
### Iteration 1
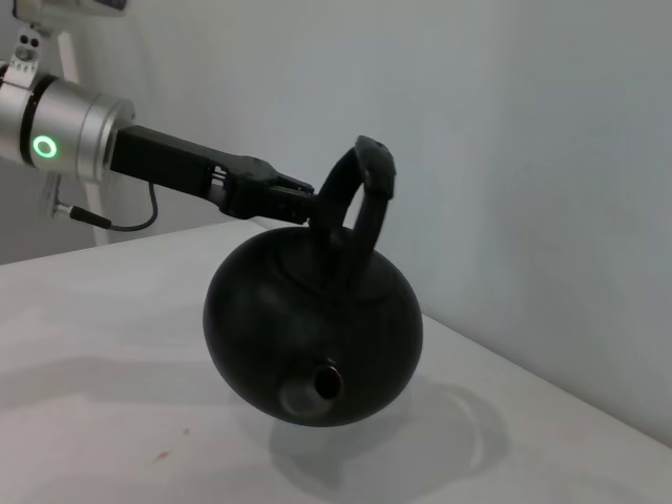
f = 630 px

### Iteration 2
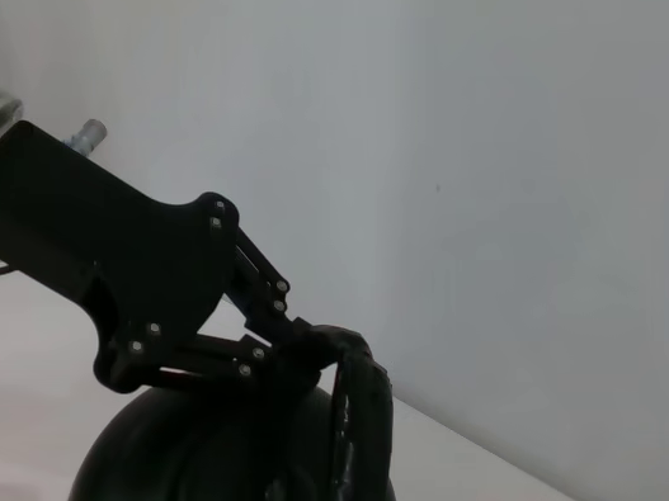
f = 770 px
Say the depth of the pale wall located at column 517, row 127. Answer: 41.0 centimetres
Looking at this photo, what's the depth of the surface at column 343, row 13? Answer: 48.6 centimetres
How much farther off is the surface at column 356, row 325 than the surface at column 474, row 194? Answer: 10.6 centimetres
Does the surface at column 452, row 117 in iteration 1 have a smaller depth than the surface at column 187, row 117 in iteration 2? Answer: Yes
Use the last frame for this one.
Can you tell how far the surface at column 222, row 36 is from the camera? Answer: 58.6 centimetres
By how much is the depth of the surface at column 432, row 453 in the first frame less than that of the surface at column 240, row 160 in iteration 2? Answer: 21.3 centimetres
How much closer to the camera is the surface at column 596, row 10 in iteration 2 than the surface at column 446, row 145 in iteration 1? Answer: 13.3 centimetres
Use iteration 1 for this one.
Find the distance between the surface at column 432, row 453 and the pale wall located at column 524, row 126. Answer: 22.4 centimetres
